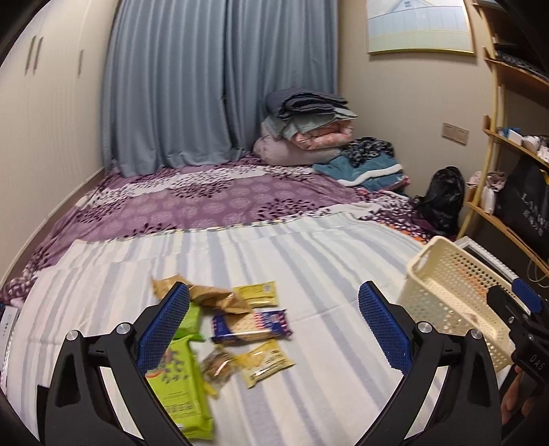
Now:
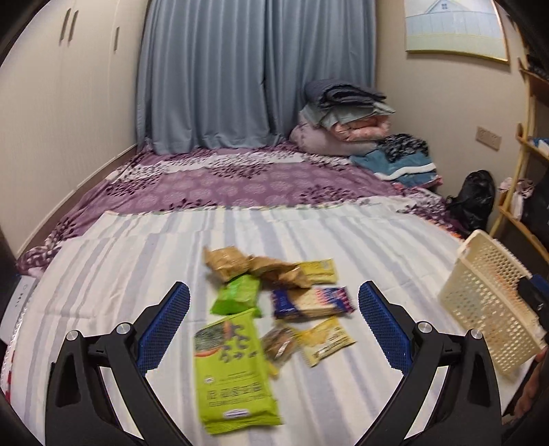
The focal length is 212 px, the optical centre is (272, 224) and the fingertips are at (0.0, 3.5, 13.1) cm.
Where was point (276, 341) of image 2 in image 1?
[212, 364]
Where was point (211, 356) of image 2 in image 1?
[156, 378]
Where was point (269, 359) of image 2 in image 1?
[207, 380]
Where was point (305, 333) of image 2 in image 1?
[241, 356]
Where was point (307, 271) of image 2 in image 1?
[247, 295]
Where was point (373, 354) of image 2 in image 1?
[313, 377]
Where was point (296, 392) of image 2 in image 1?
[235, 411]
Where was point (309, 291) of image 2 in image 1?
[247, 316]
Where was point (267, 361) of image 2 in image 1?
[205, 382]
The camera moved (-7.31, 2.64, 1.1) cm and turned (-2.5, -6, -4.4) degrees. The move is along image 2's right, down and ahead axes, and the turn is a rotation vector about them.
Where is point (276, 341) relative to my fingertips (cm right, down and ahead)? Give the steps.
Same point in image 1: (212, 364)
Lens distortion: too large to triangulate
Estimated depth: about 23.2 cm
Right of the camera: about 0.5 cm
Down from the camera: about 14.3 cm
From the fingertips = (right, down, depth) - fingertips = (0.5, 14.3, 23.2) - (0.0, 3.5, 13.1) = (0.5, 10.8, 10.1) cm
Would closing now pinch that exact spot? no
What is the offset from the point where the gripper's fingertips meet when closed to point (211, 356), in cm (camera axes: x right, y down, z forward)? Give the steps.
Same point in image 1: (156, 378)
Lens distortion: too large to triangulate
Estimated depth: about 19.8 cm
Right of the camera: about -6.9 cm
Down from the camera: about 14.9 cm
From the fingertips = (right, down, depth) - fingertips = (-6.9, 14.9, 19.8) - (0.0, 3.5, 13.1) = (-6.9, 11.4, 6.7) cm
Would closing now pinch that exact spot? no
